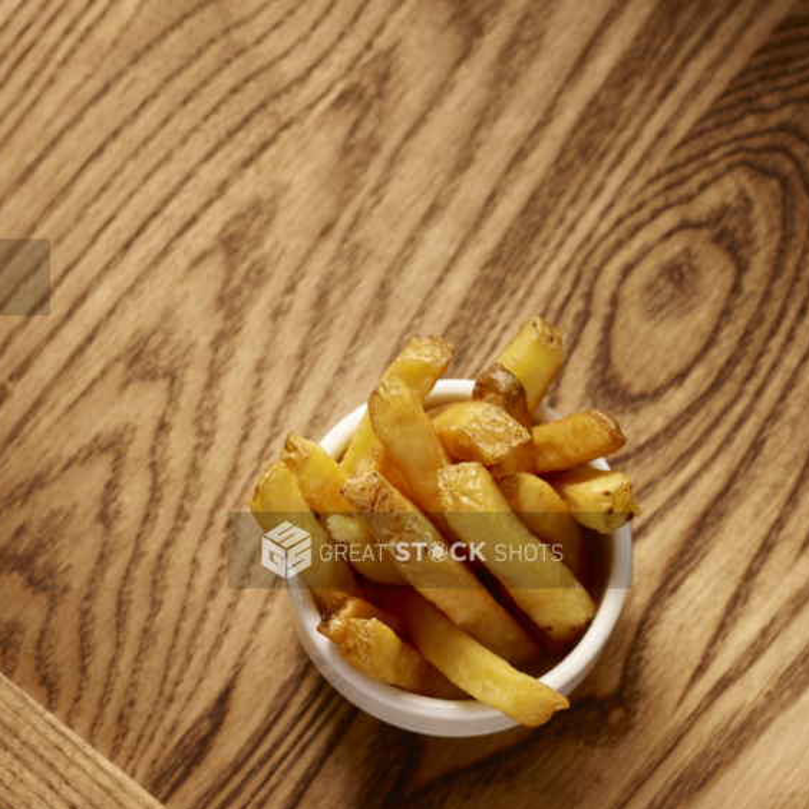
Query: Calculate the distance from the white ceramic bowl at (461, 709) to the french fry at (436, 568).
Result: Around 5.2 centimeters.
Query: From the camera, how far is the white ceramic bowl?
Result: Estimated at 41.1 centimeters.
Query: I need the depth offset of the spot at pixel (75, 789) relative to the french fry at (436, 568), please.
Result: My estimate is 8.0 centimeters.
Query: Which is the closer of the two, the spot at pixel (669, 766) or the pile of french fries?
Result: The closer one is the pile of french fries.
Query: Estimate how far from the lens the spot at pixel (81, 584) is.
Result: About 48.4 centimeters.
